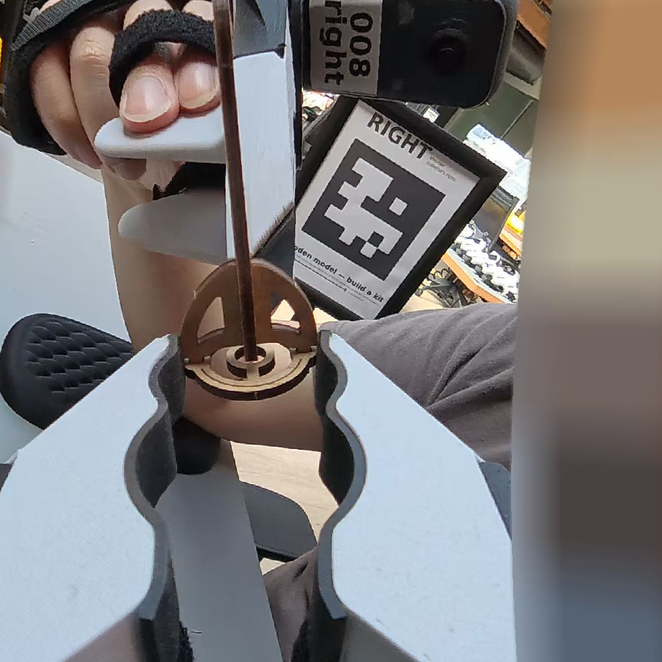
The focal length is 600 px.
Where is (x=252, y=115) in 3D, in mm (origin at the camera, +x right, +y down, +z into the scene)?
(-22, -55, 163)

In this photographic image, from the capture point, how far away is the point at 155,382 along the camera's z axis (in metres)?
0.11

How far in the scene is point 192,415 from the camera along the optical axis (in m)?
0.47

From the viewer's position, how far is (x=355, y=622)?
67 mm

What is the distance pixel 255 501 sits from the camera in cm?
66.2

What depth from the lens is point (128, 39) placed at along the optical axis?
180 mm

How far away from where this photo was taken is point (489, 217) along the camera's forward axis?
3.97 meters

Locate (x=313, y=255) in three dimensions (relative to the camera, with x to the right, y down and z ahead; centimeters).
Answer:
(-3.7, -11.1, 95.4)

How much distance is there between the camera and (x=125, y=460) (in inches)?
3.52

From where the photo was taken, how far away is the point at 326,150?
890mm

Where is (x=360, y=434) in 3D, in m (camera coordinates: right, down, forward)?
(0.004, 0.018, 0.100)

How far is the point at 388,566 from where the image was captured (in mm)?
75
